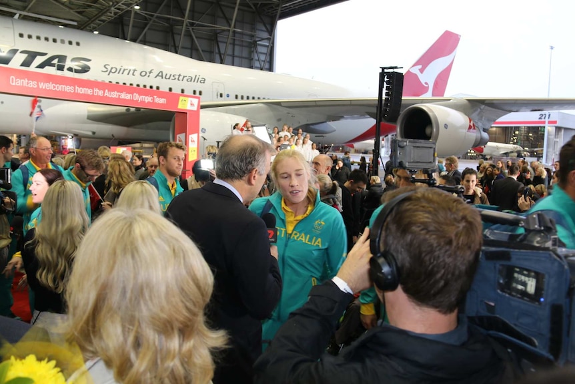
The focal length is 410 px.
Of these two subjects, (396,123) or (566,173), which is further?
(396,123)

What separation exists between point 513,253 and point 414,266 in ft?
0.65

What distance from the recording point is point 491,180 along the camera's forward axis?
7055 mm

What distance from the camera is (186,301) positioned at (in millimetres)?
878

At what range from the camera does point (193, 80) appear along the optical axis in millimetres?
12391

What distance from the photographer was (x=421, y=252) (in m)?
0.90

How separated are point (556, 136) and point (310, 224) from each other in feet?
80.6

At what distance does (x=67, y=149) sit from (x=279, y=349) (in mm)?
11281

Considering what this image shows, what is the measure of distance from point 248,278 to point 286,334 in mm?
595

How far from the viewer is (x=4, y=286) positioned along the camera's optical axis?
3303mm

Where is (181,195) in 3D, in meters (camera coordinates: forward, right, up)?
(1.94, -0.50, -0.02)

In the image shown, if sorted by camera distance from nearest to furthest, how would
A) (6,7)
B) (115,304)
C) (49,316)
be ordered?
(115,304), (49,316), (6,7)

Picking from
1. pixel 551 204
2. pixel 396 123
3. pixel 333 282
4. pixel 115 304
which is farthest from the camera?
pixel 396 123

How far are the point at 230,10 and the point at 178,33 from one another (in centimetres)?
328

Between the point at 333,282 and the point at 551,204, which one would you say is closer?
the point at 333,282

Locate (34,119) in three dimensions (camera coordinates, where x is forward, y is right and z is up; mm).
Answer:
(9359, -5742, 1634)

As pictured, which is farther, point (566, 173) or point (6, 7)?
point (6, 7)

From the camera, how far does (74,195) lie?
2135mm

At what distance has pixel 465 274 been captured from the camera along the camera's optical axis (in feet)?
3.01

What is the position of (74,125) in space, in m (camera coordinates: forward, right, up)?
(10.92, -5.64, 1.77)

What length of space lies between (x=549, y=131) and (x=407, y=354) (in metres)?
25.4

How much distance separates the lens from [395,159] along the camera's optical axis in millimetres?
2498

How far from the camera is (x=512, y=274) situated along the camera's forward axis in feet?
2.82
